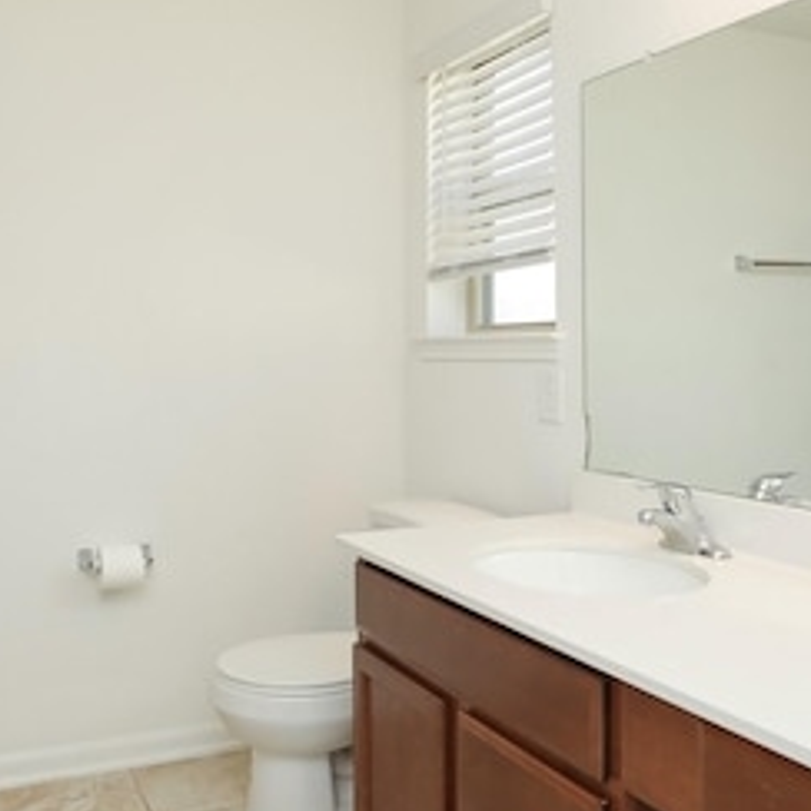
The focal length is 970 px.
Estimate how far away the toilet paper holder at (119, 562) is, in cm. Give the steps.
Edge pixels: (76, 562), (155, 560)
Actual span ~ 20.9 cm
Apparent span = sqrt((155 - 76)**2 + (562 - 560)**2) = 79 px
Depth = focal length * actual span / apparent span = 970 * 20.9 / 79 = 256.6 cm
